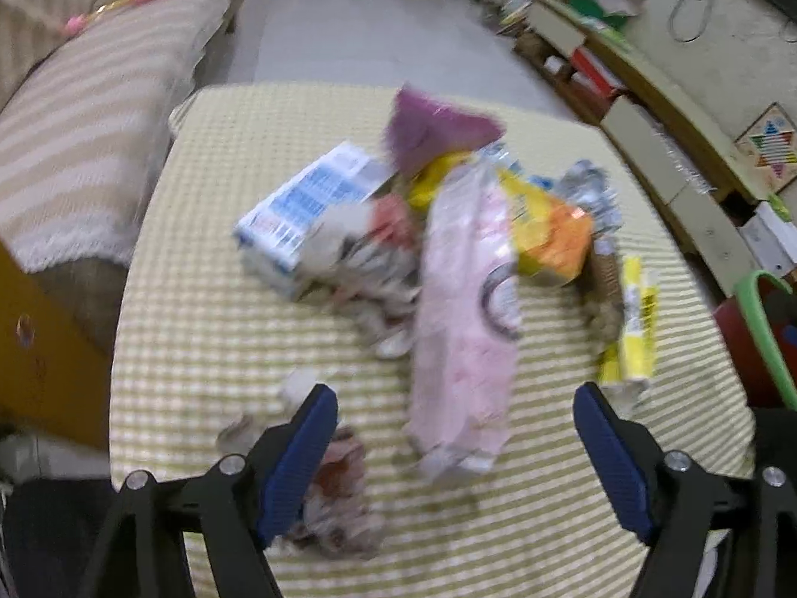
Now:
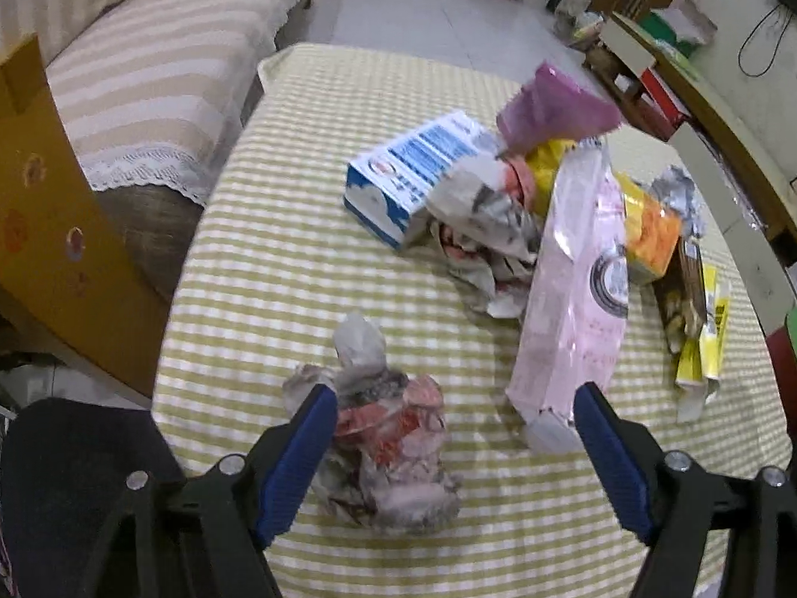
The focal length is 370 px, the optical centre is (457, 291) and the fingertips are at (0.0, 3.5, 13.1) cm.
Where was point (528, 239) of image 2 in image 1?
[405, 276]
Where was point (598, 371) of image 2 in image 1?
[495, 396]
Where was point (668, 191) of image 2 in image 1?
[577, 186]
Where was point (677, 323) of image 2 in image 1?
[597, 324]
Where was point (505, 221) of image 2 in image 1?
[374, 266]
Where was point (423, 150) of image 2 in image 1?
[307, 193]
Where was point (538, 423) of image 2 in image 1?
[429, 459]
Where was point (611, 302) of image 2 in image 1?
[499, 328]
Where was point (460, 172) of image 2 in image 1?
[325, 224]
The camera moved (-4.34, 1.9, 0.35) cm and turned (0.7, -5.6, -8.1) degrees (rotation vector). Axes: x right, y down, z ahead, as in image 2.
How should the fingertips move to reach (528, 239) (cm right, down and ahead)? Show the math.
Match in image 1: (405, 276)
Lens distortion: small
Corrected for the turn = (405, 276) rotated by (-0.7, 5.6, 8.1) degrees = (444, 276)
Parallax in x = 444 − 528 = -84 px
Pixels from centre = 444 − 457 = -13 px
Depth = (focal length × move right − pixels from centre × move ahead) ÷ parallax = (370 × (-4.34) − (-13) × 0.35) ÷ (-84) = (-1605.8 − (-4.55)) ÷ (-84) = -1601.25 ÷ (-84) = 19.1 cm
Right of the camera ≈ 3.8 cm
Down from the camera ≈ -2.8 cm
Offset = (right, down, depth) − fingertips = (3.8, -2.8, 19.1) − (0.0, 3.5, 13.1) = (3.8, -6.3, 6.0) cm
Between the fingers? no
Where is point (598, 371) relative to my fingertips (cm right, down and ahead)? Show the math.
Match in image 1: (495, 396)
Lens distortion: too large to triangulate
Estimated depth ≈ 16.9 cm
Right of the camera ≈ 6.9 cm
Down from the camera ≈ 3.9 cm
Offset = (right, down, depth) − fingertips = (6.9, 3.9, 16.9) − (0.0, 3.5, 13.1) = (6.9, 0.4, 3.8) cm
Between the fingers? no
